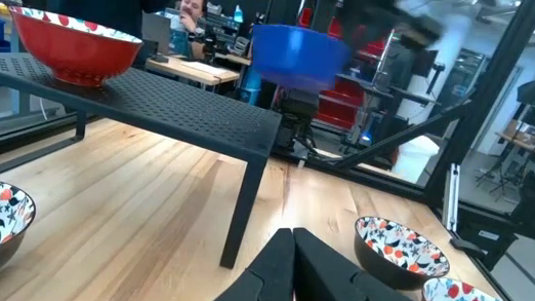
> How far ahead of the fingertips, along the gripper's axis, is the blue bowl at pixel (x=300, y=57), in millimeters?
Estimated 308 millimeters.
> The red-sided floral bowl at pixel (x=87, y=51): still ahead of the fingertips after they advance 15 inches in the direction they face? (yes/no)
no
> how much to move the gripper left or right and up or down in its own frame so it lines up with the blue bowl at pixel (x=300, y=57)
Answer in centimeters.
The alignment correction needed for the blue bowl at pixel (x=300, y=57) in the tool frame is 3.0 centimeters right and 6.7 centimeters up.
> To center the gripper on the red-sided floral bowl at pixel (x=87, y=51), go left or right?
Left.
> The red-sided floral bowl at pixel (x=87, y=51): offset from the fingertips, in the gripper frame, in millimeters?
The TCP reaches the red-sided floral bowl at pixel (x=87, y=51) after a tool-frame translation of 176 millimeters left, 70 millimeters up and 235 millimeters forward.
